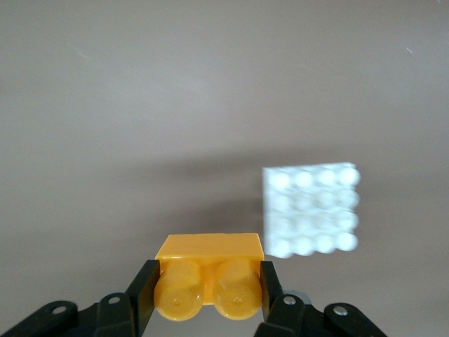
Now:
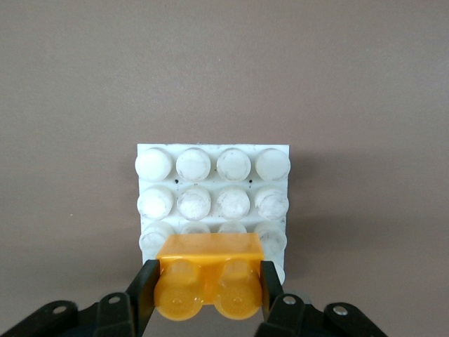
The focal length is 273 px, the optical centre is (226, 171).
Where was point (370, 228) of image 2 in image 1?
[402, 199]
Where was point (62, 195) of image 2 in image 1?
[225, 194]
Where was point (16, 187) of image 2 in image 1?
[197, 191]
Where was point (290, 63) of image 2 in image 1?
[357, 107]
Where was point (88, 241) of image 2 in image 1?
[239, 221]
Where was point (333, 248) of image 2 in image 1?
[381, 213]
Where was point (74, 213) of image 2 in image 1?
[231, 204]
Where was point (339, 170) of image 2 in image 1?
[384, 166]
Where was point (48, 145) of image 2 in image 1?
[218, 164]
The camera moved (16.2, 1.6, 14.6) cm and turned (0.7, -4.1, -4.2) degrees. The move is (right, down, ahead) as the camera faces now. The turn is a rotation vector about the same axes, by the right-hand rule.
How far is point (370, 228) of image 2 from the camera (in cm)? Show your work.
Same point in image 1: (402, 199)
Lens distortion: small
Without the rotation = (402, 199) rotated by (-0.7, 4.1, 4.2) degrees = (429, 218)
Shift in x = 429 - 370 = 59 px
Pixels from centre = 429 - 226 = 203 px
Depth = (focal length × move right - pixels from centre × move ahead) / shift = (273 × 16.2 - 203 × 14.6) / 59 = (4422.6 - 2963.8) / 59 = 1458.8 / 59 = 24.7 cm
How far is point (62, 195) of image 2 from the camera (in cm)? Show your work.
Same point in image 1: (225, 194)
Lens distortion: small
Without the rotation = (225, 194) rotated by (-0.7, 4.1, 4.2) degrees = (243, 198)
Shift in x = 243 - 62 = 181 px
Pixels from centre = 243 - 226 = 17 px
Depth = (focal length × move right - pixels from centre × move ahead) / shift = (273 × 16.2 - 17 × 14.6) / 181 = (4422.6 - 248.2) / 181 = 4174.4 / 181 = 23.1 cm
